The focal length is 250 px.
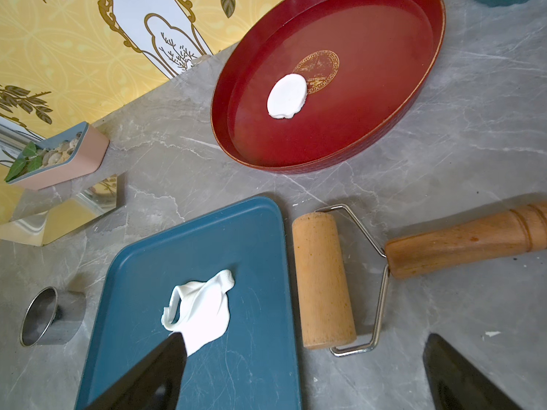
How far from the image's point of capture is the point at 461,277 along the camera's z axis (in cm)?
16.9

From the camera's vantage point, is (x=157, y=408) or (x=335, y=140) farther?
(x=335, y=140)

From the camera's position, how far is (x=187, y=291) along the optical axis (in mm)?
277

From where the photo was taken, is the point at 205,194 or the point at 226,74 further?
the point at 226,74

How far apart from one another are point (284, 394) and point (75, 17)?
0.645 meters

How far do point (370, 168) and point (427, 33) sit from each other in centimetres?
16.1

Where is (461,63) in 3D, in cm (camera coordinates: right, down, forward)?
(18.9, -13.3, 22.9)

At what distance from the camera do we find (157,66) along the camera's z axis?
21.90 inches

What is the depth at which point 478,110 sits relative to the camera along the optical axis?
205mm

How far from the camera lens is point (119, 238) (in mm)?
409

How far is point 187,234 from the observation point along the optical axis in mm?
330

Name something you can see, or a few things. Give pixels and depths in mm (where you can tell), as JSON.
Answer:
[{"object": "wooden roller", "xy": [320, 281], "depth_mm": 184}, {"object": "round red tray", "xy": [359, 109], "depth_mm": 268}, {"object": "steel ring cup", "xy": [50, 318]}, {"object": "blue tray", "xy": [245, 364], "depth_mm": 225}, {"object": "ragged white dough scrap", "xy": [203, 311], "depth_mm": 257}]

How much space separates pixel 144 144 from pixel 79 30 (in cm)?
23.3

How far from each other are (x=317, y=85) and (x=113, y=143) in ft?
1.478

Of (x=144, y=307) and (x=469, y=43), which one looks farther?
(x=144, y=307)

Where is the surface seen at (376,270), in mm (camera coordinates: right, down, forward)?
(87, 51, 200)

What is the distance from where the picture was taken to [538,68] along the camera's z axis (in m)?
0.192

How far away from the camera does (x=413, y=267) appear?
16.7cm
